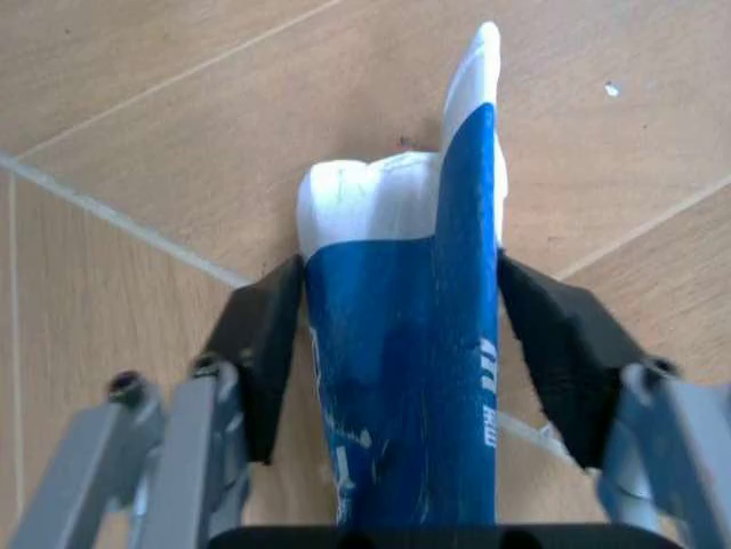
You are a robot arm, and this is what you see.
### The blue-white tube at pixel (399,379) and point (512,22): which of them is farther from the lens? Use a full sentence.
Of the blue-white tube at pixel (399,379) and point (512,22), the one farther from the camera is point (512,22).

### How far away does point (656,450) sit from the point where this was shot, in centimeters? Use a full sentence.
Seen from the camera, point (656,450) lies at a depth of 7.2 centimetres.

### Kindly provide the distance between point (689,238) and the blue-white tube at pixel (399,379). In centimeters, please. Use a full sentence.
Taking depth into account, point (689,238) and the blue-white tube at pixel (399,379) are 12.1 centimetres apart.

